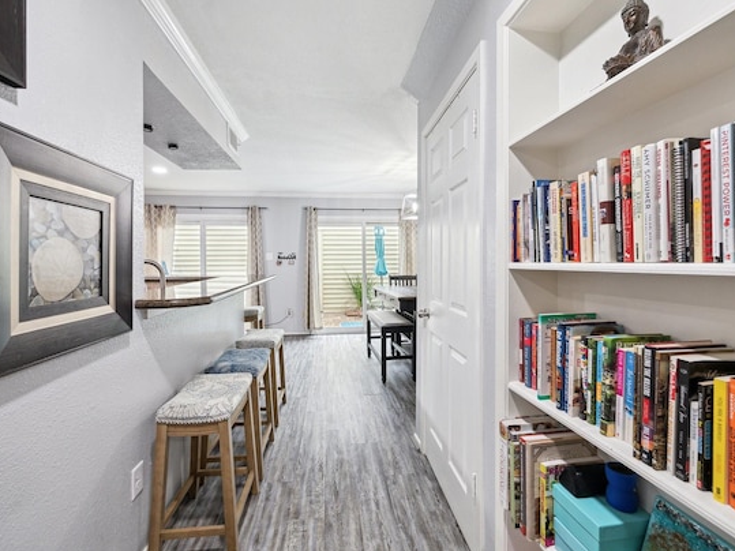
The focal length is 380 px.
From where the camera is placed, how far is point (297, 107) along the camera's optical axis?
3.02 meters

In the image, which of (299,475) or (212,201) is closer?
(299,475)

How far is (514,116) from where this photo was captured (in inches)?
49.5

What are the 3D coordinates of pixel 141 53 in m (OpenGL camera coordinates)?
(-0.97, 0.96, -1.68)

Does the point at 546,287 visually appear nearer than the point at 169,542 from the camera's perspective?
Yes

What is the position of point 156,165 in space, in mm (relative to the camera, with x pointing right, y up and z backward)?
(-2581, 1349, -4777)

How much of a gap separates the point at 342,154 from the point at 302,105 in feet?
4.50

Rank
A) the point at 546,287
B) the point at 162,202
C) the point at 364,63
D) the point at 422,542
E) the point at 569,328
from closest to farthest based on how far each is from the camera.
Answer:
1. the point at 569,328
2. the point at 546,287
3. the point at 422,542
4. the point at 364,63
5. the point at 162,202

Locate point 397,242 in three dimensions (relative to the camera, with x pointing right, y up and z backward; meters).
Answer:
(0.56, 0.62, -7.00)

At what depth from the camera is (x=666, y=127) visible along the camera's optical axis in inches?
35.7

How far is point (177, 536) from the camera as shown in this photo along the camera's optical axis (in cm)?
162

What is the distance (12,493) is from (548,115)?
1.87 m

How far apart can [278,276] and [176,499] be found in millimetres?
5080

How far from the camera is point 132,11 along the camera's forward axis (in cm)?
160

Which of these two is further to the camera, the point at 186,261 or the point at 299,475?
the point at 186,261

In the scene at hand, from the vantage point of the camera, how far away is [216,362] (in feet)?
8.09

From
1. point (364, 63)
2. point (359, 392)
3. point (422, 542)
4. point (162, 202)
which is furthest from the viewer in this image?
point (162, 202)

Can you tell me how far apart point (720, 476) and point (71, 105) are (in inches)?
73.3

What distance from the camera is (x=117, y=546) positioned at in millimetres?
1472

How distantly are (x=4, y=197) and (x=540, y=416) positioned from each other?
1652 mm

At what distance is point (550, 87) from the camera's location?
1.28m

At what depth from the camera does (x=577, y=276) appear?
125cm

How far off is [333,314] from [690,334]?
631 cm
